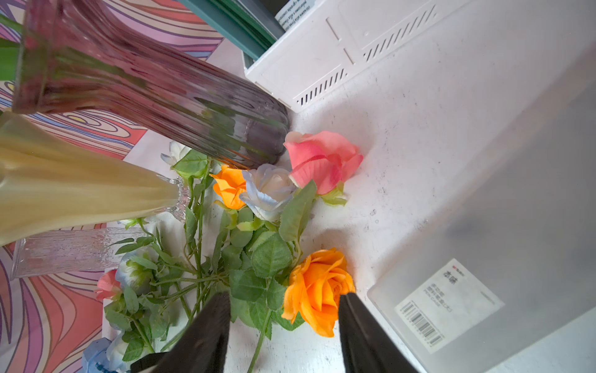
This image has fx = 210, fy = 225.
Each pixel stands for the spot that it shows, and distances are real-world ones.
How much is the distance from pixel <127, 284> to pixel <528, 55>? They're about 64 centimeters apart.
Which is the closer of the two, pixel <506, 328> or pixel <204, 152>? Pixel <506, 328> is closer to the camera.
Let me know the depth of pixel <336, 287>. Roughly 18 centimeters.
